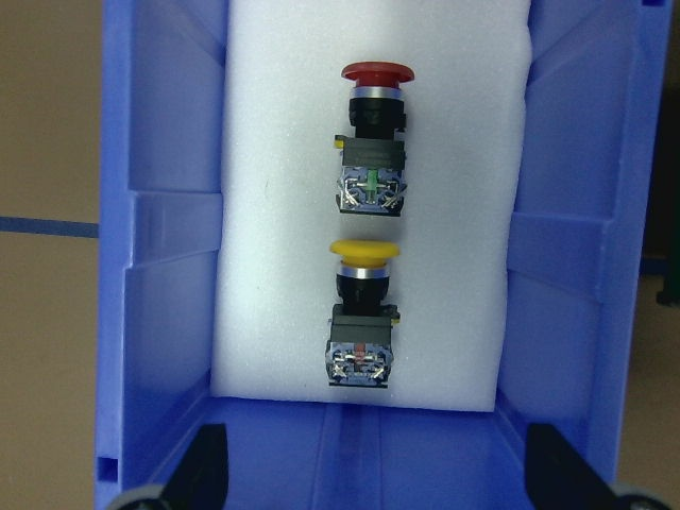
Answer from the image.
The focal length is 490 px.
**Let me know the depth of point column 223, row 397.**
The camera is 0.302 m from point column 223, row 397.

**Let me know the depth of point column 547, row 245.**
The camera is 0.232 m from point column 547, row 245.

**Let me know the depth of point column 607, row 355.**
The camera is 0.182 m from point column 607, row 355.

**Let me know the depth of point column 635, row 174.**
The camera is 0.175 m from point column 635, row 174.

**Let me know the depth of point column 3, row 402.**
The camera is 0.342 m from point column 3, row 402.

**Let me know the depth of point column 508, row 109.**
The camera is 0.278 m from point column 508, row 109.

